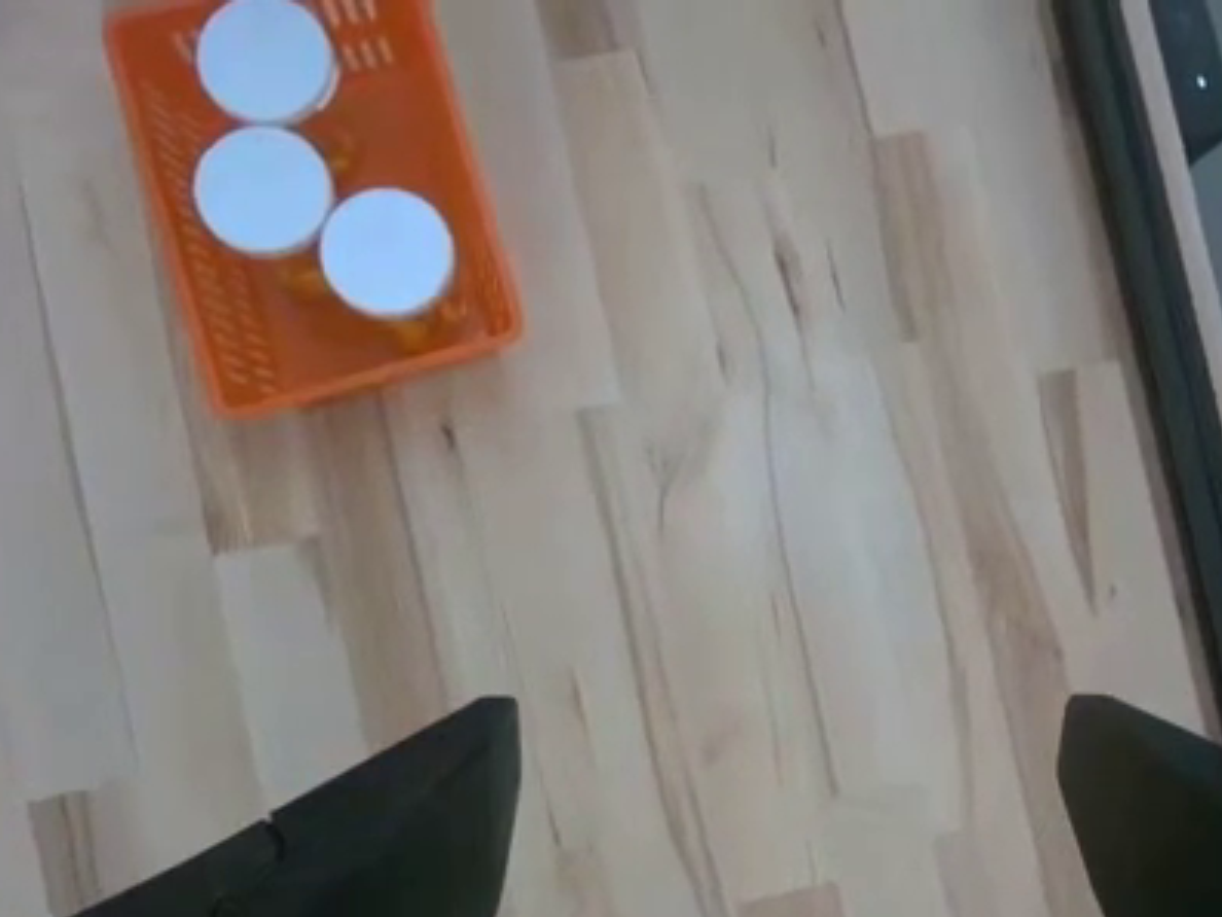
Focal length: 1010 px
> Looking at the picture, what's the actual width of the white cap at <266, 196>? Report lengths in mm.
45 mm
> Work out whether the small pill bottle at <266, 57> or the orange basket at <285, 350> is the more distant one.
The orange basket
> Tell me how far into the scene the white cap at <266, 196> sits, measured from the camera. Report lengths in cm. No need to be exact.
34 cm
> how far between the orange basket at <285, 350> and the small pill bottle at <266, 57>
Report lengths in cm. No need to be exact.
11 cm
